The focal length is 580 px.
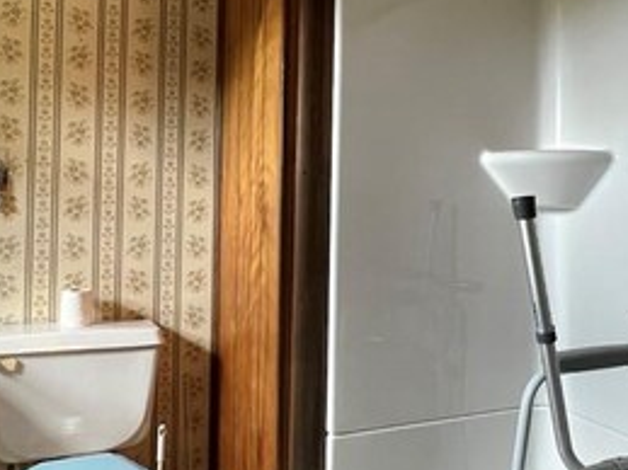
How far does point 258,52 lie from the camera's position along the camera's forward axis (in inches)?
60.3

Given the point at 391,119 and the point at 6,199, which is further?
the point at 6,199

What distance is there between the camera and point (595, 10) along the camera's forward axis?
4.62 feet

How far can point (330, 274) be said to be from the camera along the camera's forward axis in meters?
1.33

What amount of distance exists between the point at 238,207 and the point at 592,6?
43.4 inches

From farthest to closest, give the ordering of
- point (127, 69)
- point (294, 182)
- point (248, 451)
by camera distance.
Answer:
point (127, 69) → point (248, 451) → point (294, 182)

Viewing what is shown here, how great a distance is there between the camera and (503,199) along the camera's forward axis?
147 centimetres

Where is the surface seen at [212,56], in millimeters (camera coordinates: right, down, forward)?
(-330, -606, 1973)

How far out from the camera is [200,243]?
78.3 inches

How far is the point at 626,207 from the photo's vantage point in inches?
52.5

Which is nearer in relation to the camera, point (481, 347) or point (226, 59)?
point (481, 347)

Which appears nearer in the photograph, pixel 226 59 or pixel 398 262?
pixel 398 262

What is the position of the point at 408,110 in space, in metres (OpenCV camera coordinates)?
(0.24, -0.31, 1.38)

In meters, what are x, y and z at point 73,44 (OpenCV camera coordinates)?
(-0.72, -0.59, 1.84)

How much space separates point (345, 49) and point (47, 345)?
44.1 inches

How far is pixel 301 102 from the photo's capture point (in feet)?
4.26

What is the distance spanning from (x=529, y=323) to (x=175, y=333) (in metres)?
1.12

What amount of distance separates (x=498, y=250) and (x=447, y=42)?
1.81ft

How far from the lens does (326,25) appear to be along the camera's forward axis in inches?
51.5

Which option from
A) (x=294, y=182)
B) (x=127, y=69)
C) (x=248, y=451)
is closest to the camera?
(x=294, y=182)

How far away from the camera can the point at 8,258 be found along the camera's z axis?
183 centimetres

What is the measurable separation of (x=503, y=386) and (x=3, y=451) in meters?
1.33

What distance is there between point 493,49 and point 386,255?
62 cm
